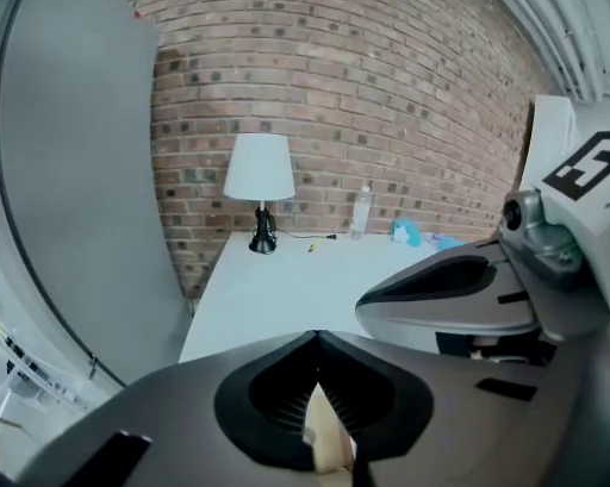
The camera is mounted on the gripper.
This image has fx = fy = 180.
From this vantage point, how far off is the small yellow pen seen at (x=311, y=248)?

It's about 652 millimeters away.

Depth to the white lamp seen at (x=260, y=185), please.

It's about 452 millimeters away.

Range to pixel (x=322, y=212)?

It's roughly 748 millimeters from the lens.

Estimate depth: pixel (x=375, y=200).

Around 755 millimeters.

Is it pixel (x=431, y=168) or pixel (x=307, y=86) that's closer to the camera?

Pixel (x=307, y=86), by the look of it.

Depth reading at pixel (x=262, y=148)?

About 438 millimeters.

How far off is the white lamp seen at (x=260, y=185) from the small yellow pen seen at (x=311, y=248)?

It comes to 298 millimeters.

